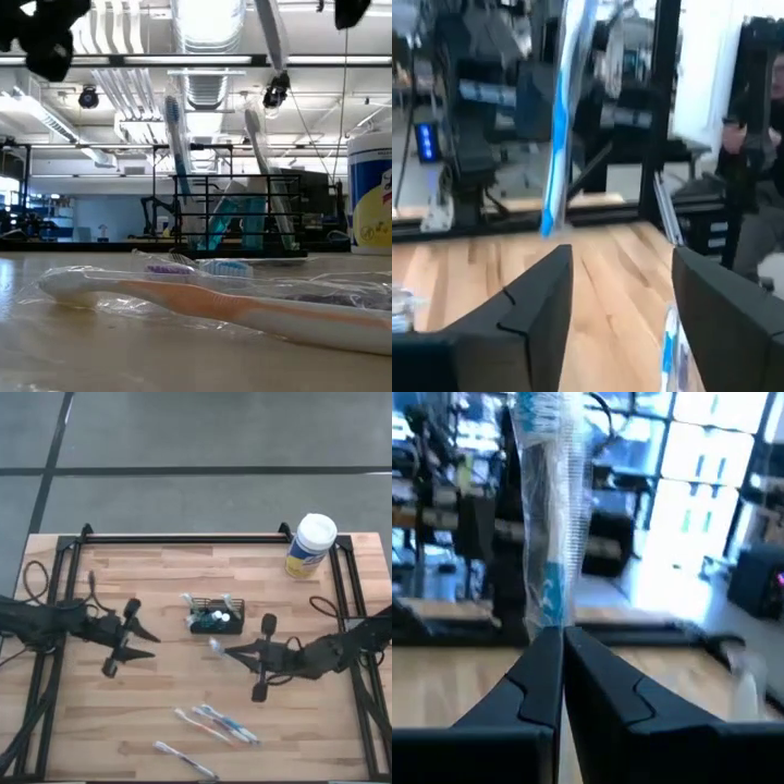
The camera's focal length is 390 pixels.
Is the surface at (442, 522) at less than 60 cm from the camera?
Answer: No.
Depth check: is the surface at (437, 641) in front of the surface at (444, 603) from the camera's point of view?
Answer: Yes.
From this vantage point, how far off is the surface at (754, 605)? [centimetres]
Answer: Approx. 340.5 cm.
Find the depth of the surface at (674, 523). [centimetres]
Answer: Approx. 505.0 cm.
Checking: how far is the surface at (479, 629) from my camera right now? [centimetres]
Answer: Approx. 63.7 cm.
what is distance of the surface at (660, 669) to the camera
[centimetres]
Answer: Approx. 66.9 cm.
